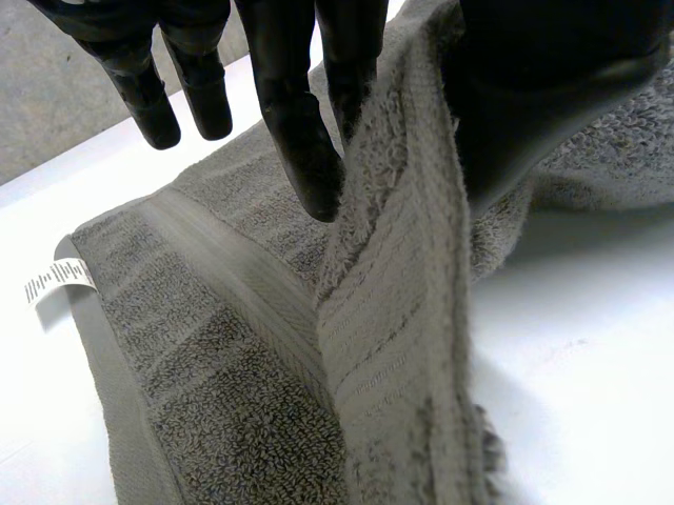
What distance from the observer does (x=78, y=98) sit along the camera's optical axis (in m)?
0.587

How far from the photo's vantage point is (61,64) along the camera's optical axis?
56.1 cm

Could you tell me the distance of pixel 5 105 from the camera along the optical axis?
1.807 feet

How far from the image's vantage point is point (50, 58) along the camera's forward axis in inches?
21.75

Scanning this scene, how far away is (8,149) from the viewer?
57.2cm

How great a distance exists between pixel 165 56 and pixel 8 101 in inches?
8.51

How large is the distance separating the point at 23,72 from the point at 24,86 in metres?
0.018

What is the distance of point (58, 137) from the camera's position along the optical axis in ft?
1.949

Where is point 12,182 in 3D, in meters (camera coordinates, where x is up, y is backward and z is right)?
(0.104, -0.577, -0.459)

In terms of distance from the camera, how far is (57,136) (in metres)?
0.594

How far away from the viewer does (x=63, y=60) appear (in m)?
0.561

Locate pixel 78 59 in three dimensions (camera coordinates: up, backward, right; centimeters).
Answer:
(27.3, -56.8, -36.0)

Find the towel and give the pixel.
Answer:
(400, 317)
